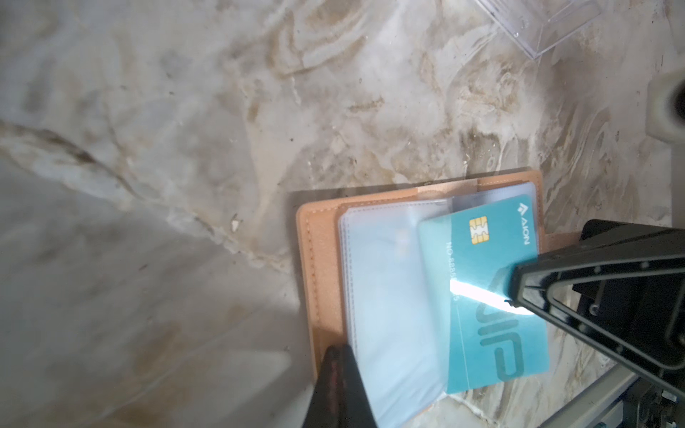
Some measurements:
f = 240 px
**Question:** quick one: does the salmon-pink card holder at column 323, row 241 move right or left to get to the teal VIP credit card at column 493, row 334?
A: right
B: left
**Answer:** A: right

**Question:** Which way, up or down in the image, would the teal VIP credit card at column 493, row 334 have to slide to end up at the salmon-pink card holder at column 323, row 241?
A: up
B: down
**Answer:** A: up

